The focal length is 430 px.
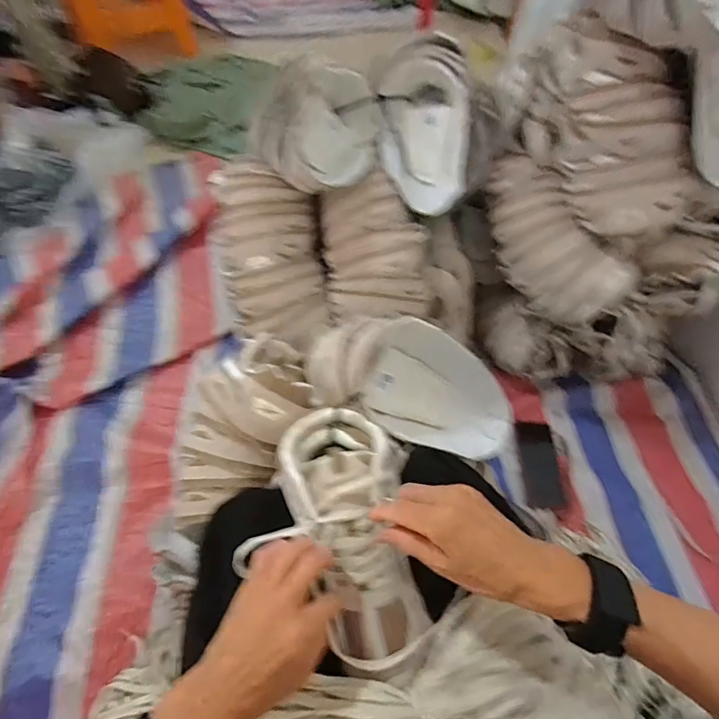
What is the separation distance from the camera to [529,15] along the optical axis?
1.437 m

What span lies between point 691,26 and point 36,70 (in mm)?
1534

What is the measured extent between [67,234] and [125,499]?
2.305ft

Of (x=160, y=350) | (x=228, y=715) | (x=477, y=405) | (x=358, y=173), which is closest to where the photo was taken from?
(x=228, y=715)

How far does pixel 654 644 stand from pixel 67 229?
1.276 m

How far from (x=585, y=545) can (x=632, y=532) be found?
0.108m

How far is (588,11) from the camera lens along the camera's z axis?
0.597 meters

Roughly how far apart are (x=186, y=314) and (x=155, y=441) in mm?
299

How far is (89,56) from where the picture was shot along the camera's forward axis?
1307 millimetres

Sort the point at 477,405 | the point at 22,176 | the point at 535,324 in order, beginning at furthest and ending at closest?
the point at 22,176 → the point at 535,324 → the point at 477,405

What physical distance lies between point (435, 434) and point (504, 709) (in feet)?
1.020

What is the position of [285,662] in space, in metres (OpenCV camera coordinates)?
(-0.051, 0.209, 0.298)

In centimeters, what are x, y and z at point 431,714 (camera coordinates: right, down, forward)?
(5.5, 26.9, 32.9)

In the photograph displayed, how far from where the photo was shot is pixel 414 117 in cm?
75.7

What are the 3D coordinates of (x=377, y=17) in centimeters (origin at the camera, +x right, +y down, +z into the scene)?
(7.6, -142.7, 181.7)

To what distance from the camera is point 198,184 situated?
3.738ft

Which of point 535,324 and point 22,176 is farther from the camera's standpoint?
point 22,176

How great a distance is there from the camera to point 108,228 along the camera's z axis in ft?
3.456

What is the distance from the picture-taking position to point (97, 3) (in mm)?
1432

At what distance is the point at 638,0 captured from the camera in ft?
1.663

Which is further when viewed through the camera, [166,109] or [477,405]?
[166,109]

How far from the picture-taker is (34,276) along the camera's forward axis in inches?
38.33

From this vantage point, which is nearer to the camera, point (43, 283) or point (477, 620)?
point (477, 620)
